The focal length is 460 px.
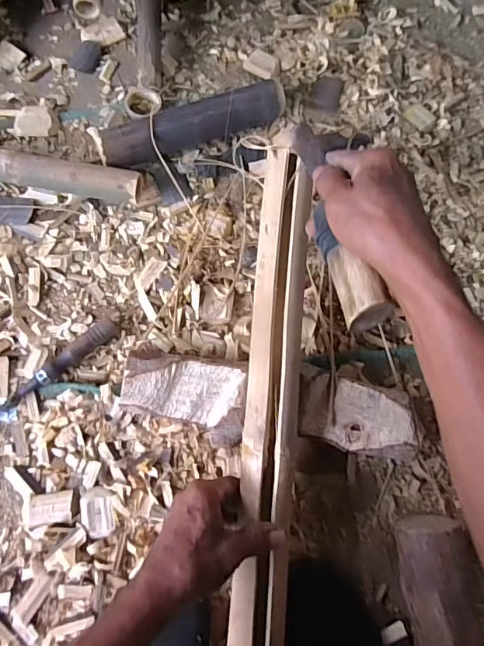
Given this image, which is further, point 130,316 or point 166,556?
point 130,316

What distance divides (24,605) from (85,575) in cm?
6.6

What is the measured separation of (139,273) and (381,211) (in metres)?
0.34

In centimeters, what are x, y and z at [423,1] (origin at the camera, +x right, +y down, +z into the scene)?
(29.9, -53.1, 72.4)

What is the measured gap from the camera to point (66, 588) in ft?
1.65

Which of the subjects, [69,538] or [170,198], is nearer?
[69,538]

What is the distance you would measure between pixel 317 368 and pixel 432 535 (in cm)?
19.2

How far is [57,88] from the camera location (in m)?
0.64

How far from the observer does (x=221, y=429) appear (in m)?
0.52

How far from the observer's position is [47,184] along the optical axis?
56.2 cm

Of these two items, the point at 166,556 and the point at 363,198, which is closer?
the point at 363,198

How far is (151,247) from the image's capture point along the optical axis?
59.0cm

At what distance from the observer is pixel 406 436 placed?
1.681 ft

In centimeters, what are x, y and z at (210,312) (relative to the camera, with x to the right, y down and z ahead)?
(-4.1, -1.5, 57.2)

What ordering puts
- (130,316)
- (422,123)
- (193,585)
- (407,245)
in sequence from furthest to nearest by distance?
(422,123) > (130,316) > (193,585) > (407,245)

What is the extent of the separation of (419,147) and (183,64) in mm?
378

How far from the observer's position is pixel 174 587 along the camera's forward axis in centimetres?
39.2

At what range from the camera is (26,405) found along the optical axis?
21.06 inches

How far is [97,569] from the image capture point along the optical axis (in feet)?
1.66

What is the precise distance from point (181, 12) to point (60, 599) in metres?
0.82

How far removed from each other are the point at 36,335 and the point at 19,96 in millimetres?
374

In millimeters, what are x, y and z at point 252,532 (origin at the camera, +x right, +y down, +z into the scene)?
(7, 193, 453)

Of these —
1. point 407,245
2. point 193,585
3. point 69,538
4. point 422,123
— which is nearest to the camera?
point 407,245
